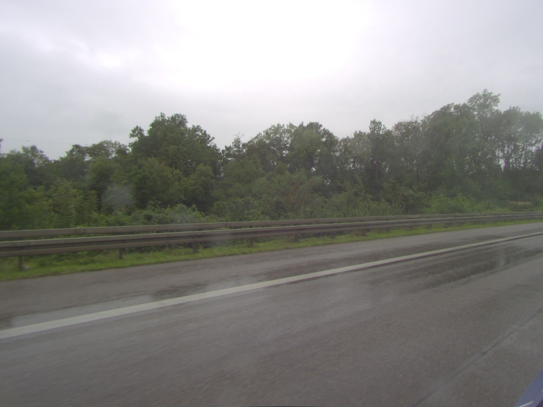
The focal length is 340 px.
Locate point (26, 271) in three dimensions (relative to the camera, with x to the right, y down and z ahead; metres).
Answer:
(-5.07, 1.36, 7.21)

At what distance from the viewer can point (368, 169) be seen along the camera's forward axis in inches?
2965

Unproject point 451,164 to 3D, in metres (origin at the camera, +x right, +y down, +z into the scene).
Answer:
(30.96, -6.43, 56.50)

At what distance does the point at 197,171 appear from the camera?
52984 millimetres

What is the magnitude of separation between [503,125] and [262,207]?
79234 mm

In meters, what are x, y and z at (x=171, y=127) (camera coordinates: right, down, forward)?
(-19.63, -14.50, 67.04)

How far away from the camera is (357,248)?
10.7m

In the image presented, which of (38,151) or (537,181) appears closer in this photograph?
(537,181)

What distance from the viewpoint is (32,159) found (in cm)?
7707

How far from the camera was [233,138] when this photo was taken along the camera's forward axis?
79856 mm

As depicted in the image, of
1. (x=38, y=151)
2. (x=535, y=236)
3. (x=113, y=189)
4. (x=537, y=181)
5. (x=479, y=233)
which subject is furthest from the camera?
(x=38, y=151)

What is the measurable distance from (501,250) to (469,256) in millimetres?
2390

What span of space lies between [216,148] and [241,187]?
121 ft

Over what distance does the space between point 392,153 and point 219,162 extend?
126 ft

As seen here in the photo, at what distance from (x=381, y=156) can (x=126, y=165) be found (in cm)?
5724

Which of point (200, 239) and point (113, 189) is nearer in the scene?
point (200, 239)

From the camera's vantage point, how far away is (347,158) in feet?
229

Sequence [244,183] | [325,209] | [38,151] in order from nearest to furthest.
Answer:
[325,209] < [244,183] < [38,151]

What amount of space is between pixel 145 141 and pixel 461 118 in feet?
190

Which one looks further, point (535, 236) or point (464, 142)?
point (464, 142)

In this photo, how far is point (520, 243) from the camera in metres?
12.2

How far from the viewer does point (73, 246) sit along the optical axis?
7806 millimetres

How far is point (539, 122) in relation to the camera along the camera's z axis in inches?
2923
